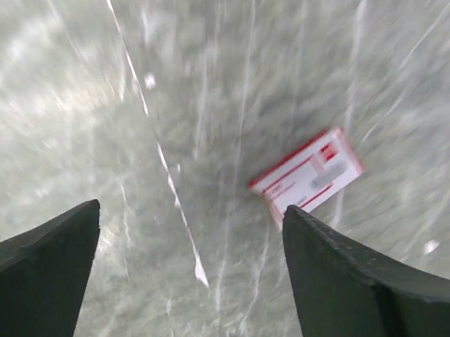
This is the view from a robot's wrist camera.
How long is it, the red-and-white box?
Probably 6.9 cm.
What width must the gripper clear to close on the red-and-white box?
Around 4.2 cm across.
How far off is the red-and-white box from whoever took this picture?
Roughly 24.9 cm from the viewpoint.
